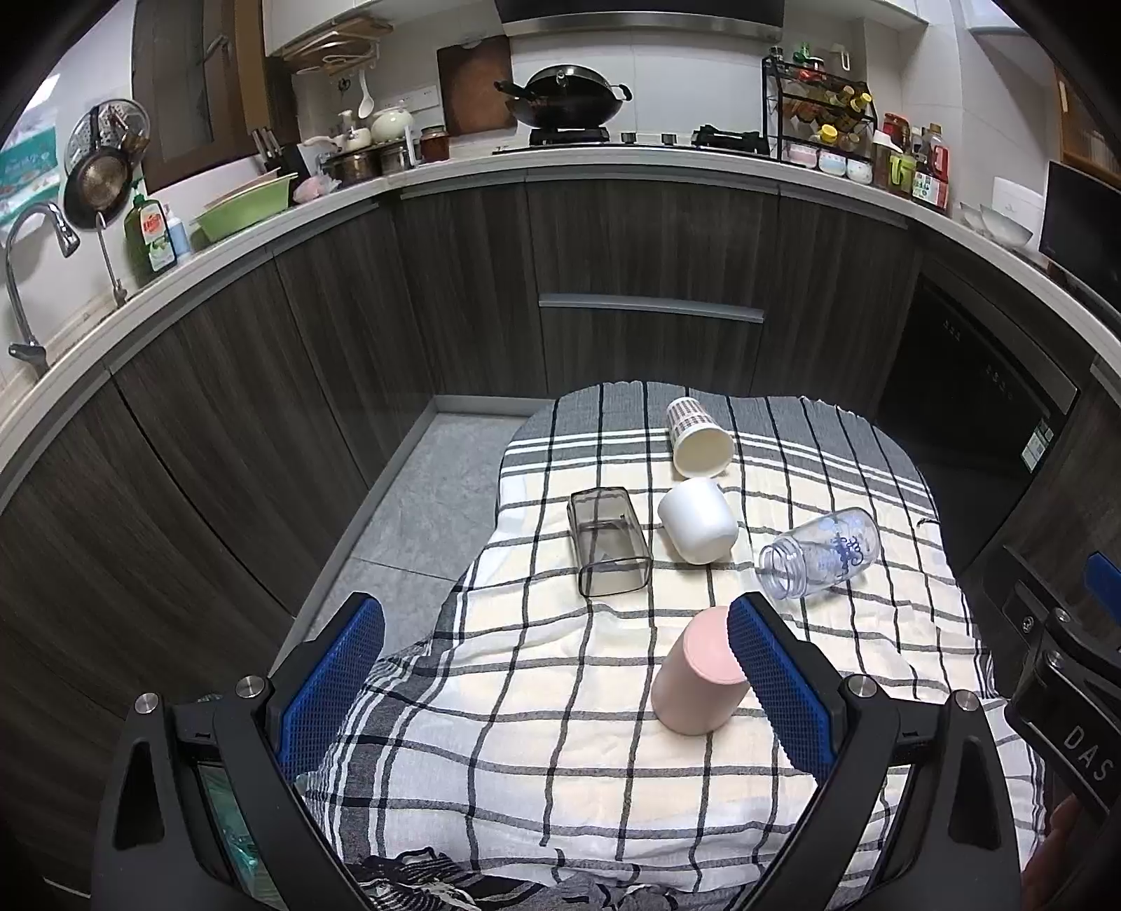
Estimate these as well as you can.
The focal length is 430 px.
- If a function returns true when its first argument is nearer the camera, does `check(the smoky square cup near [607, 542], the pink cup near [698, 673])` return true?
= no
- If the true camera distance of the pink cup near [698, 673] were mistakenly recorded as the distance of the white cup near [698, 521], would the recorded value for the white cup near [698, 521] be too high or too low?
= too low
